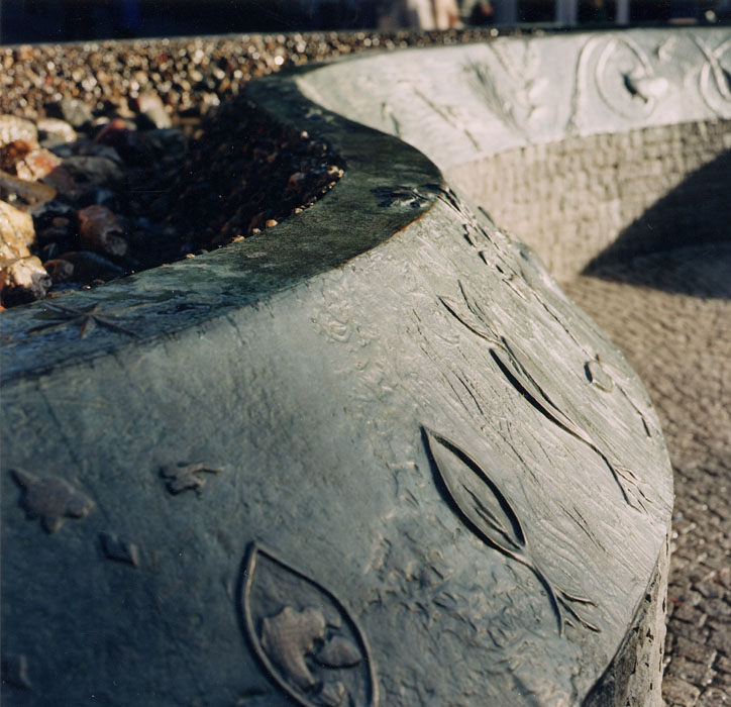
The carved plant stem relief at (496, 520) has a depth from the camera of 109 cm.
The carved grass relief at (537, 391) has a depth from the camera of 123 cm.
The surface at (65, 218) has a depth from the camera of 177 cm.
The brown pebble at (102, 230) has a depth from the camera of 170 cm.
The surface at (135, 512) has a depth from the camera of 96 cm.
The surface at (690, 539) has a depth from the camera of 173 cm.
